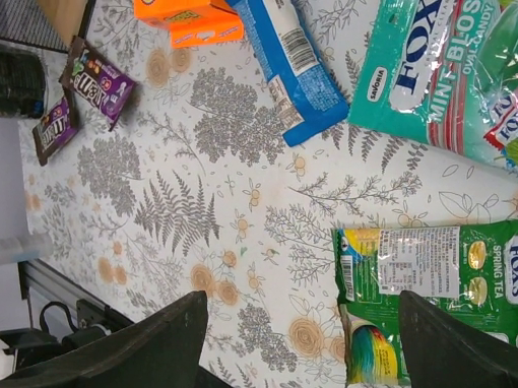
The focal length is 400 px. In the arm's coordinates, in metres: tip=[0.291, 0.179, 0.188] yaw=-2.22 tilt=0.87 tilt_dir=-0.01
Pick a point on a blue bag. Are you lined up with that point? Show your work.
Blue bag: at (310, 104)
Where the gripper would land if it went straight down: (437, 236)
Error right in the image ≈ -0.105 m
Error up in the image ≈ 0.095 m
Image right, in the arm's axes = (cos(yaw), sin(yaw)) = (cos(-2.22), sin(-2.22)) = (-0.605, -0.797)
Image up, in the arm's axes = (-sin(yaw), cos(yaw)) = (0.797, -0.605)
Move = error right · image right + error up · image up = -0.105 · (-0.605, -0.797) + 0.095 · (0.797, -0.605) = (0.139, 0.026) m
New position = tip + move = (0.291, 0.179) + (0.139, 0.026) = (0.430, 0.205) m
Length of the move = √(0.139² + 0.026²) = 0.141 m
Lined up (within 0.02 m)? 0.141 ≥ 0.02, so no
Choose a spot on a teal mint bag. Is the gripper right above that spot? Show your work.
Teal mint bag: at (515, 85)
Where the gripper would land if it went straight down: (437, 236)
Error right in the image ≈ 0.043 m
Error up in the image ≈ 0.093 m
Image right, in the arm's axes = (cos(yaw), sin(yaw)) = (cos(-2.22), sin(-2.22)) = (-0.605, -0.797)
Image up, in the arm's axes = (-sin(yaw), cos(yaw)) = (0.797, -0.605)
Move = error right · image right + error up · image up = 0.043 · (-0.605, -0.797) + 0.093 · (0.797, -0.605) = (0.048, -0.091) m
New position = tip + move = (0.291, 0.179) + (0.048, -0.091) = (0.339, 0.088) m
Length of the move = √(0.048² + (-0.091)²) = 0.103 m
Lined up (within 0.02 m)? 0.103 ≥ 0.02, so no
